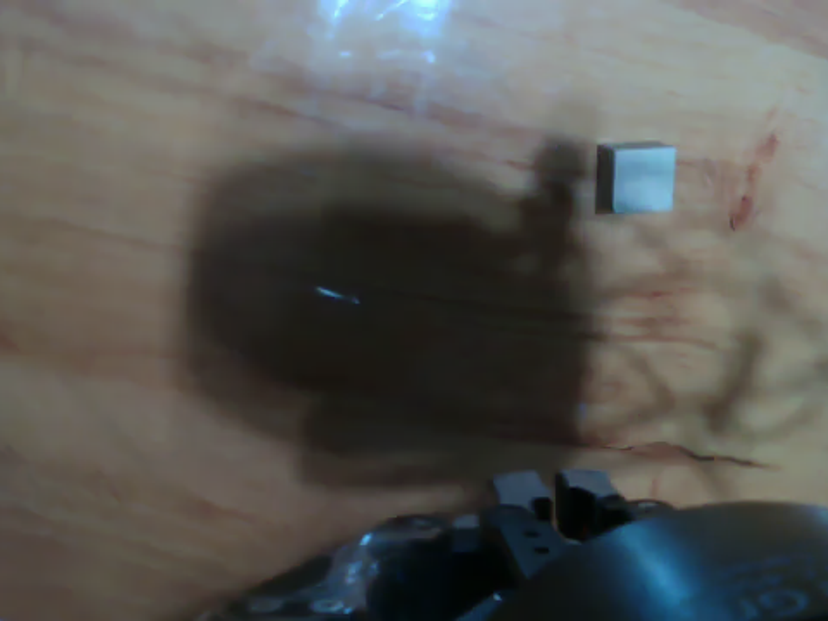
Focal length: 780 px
**How wide does the hand have to open to take the small block at pixel [635, 171] (cm)? Tell me briefly.**
roughly 3.6 cm

**What's the depth to the small block at pixel [635, 171] (cm)? Tell me briefly.**
About 37.6 cm from the camera.

